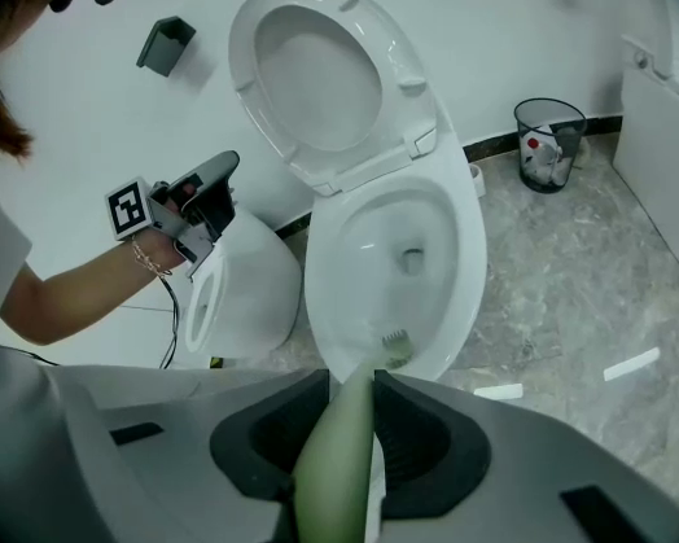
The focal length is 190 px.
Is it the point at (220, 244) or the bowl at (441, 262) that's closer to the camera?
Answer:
Of the point at (220, 244) and the bowl at (441, 262), the one in front from the camera's view is the bowl at (441, 262).
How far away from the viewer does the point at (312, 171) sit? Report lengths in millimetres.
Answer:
The distance from the camera to the point at (312, 171) is 443 mm.
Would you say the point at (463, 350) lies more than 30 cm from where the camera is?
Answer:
Yes.
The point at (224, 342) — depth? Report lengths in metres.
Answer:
The point at (224, 342) is at a depth of 0.658 m.
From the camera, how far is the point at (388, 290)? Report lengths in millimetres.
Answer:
Along the camera's viewing axis, the point at (388, 290) is 516 mm out.
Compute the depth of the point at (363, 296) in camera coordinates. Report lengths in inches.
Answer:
In this image, the depth of the point at (363, 296) is roughly 17.8 in.
